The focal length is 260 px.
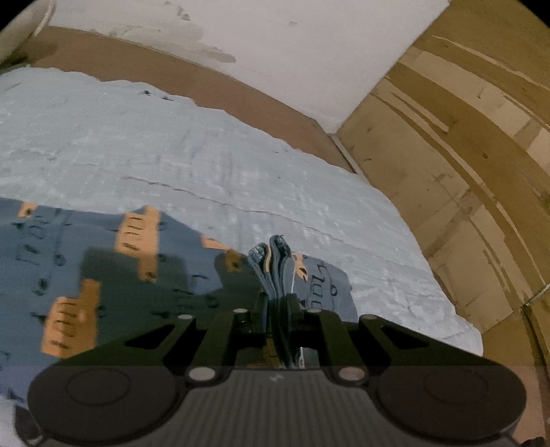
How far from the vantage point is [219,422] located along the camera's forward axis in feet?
0.15

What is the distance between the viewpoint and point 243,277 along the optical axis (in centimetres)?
26.4

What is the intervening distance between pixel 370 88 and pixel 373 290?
4.442 feet

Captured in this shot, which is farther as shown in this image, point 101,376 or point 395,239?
point 395,239

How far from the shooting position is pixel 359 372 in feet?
0.20

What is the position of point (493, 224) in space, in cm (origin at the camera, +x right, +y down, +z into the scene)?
(72.7, -4.7, 63.6)

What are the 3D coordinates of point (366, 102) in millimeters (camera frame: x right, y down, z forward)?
(518, -796, 1284)

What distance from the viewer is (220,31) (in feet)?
2.97

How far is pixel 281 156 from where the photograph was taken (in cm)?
52.7

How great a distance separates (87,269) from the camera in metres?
0.17

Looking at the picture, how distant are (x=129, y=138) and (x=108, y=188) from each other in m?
0.12

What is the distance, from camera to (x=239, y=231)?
0.33m

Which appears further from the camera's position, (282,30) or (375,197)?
(282,30)

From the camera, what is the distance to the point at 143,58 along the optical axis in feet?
2.35

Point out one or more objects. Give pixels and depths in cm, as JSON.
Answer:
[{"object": "white wall", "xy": [275, 52], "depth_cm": 104.3}, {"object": "pants", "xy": [103, 261], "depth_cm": 18.4}, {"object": "pale blue sheet", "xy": [172, 155], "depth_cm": 35.0}, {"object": "brown strip", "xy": [206, 79], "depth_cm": 88.8}, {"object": "wooden panel", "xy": [464, 155], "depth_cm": 76.2}]

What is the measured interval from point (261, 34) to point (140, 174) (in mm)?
1137

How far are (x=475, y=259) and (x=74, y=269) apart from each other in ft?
3.22

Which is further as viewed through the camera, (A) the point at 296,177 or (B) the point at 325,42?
(B) the point at 325,42
